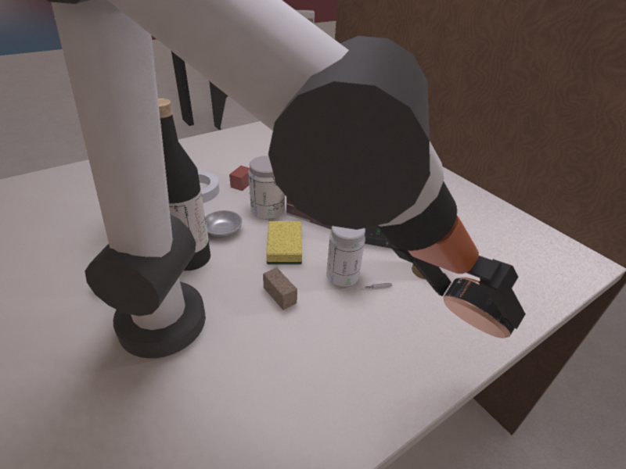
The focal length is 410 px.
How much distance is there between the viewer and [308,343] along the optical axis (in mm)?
632

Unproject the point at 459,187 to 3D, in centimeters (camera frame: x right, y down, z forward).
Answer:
(36.8, -11.9, 101.7)

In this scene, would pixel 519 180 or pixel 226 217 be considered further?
pixel 519 180

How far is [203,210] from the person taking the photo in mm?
706

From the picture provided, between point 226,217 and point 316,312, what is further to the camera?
point 226,217

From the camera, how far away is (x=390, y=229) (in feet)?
1.102

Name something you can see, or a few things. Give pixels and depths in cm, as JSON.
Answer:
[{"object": "jar", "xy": [264, 190], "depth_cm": 82.4}, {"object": "box", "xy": [280, 288], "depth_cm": 67.0}, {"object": "block", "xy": [239, 178], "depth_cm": 94.2}]

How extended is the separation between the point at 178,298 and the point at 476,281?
0.412 m

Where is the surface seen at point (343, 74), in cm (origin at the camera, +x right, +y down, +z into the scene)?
(1.8, -9.2, 23.3)

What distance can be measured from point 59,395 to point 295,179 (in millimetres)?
504

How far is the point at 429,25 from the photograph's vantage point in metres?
0.986

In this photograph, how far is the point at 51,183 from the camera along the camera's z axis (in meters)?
0.954

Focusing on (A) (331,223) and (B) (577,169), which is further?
(B) (577,169)

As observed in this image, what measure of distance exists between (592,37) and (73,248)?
3.387 feet

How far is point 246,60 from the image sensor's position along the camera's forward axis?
270mm

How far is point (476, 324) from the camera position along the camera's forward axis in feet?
1.639

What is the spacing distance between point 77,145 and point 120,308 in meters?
2.406

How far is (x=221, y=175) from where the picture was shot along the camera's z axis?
39.90 inches
